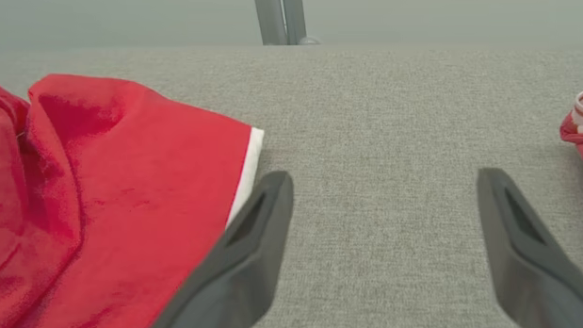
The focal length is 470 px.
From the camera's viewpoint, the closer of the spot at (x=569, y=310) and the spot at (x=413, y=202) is the spot at (x=569, y=310).
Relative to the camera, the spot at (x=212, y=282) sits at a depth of 0.081 m.
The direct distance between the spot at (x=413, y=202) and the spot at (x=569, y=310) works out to 0.170 m.
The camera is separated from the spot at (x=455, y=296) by 0.189 m.
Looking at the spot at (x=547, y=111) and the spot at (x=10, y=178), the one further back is the spot at (x=547, y=111).
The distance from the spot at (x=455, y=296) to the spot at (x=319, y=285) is 0.058 m.
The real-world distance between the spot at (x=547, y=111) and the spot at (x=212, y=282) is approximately 0.280 m.
